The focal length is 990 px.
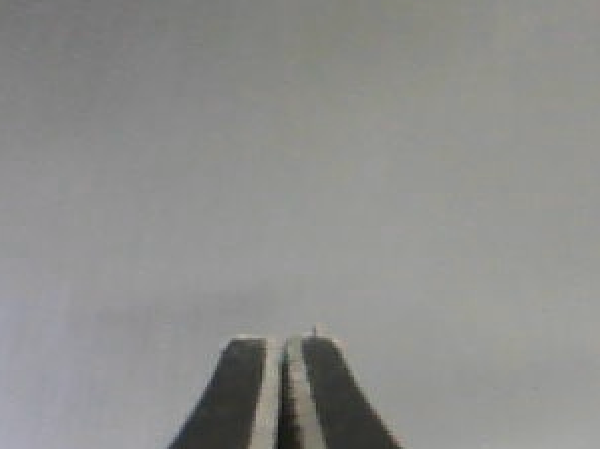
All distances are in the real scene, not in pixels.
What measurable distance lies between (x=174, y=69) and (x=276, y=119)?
0.020 metres

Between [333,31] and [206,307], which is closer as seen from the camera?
[333,31]

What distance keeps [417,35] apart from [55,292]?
0.246 ft

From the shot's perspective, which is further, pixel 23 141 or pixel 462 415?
pixel 462 415

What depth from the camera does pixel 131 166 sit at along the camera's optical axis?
0.160 meters

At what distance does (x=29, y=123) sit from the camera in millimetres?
150

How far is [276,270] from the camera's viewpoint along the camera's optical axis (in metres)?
0.179

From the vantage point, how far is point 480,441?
227mm

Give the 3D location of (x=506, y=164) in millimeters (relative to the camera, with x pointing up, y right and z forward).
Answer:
(11, 37, 179)

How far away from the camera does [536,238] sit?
0.189 metres

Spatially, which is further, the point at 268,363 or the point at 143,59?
the point at 143,59

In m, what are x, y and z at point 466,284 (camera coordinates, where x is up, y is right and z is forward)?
(-0.012, 0.032, 0.192)

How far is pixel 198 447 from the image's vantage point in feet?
0.298

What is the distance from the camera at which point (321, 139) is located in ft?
0.545

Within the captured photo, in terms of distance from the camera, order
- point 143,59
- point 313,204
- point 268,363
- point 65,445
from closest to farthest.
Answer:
point 268,363
point 143,59
point 313,204
point 65,445

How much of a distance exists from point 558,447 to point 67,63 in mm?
149

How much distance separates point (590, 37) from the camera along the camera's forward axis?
0.552ft

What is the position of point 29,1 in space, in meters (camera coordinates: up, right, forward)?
(0.032, -0.038, 0.139)

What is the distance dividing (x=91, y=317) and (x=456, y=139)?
0.071m

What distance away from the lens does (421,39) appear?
16.0cm

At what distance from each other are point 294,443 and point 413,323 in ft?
0.334

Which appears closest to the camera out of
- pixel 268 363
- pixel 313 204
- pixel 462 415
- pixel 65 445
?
pixel 268 363

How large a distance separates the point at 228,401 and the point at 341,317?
92 mm
